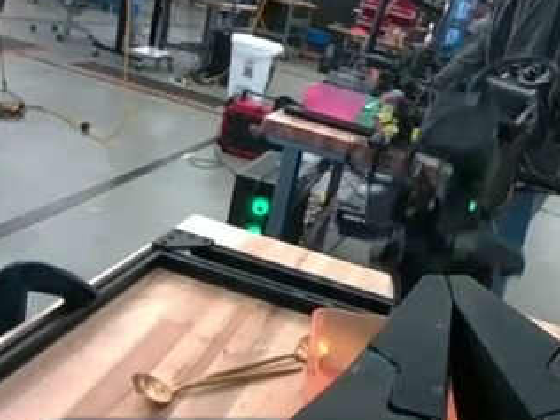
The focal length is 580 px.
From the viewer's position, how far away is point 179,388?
22.54 inches

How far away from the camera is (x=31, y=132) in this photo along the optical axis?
3911 millimetres

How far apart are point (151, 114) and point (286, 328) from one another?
436.6 cm

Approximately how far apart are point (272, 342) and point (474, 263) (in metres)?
0.283

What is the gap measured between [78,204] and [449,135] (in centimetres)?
281.8

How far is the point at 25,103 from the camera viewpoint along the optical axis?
14.512ft

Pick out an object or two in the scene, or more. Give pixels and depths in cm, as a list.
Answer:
- gold spoons [220, 378]: 59.4 cm

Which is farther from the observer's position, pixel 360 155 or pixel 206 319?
pixel 360 155

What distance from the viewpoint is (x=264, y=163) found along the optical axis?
251.2cm

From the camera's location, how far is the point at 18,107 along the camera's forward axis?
414.2 centimetres

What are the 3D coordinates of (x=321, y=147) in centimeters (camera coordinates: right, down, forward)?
(13.2, -19.0, 176.8)

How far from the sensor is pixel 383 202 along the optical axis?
509mm

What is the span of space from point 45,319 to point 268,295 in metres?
0.251

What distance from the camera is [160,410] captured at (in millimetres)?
543

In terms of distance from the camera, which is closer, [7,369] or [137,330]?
[7,369]

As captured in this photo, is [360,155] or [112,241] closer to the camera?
[360,155]

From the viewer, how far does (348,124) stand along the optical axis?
73.89 inches

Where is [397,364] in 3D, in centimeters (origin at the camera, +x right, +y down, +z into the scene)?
(1.4, 1.9, 6.8)
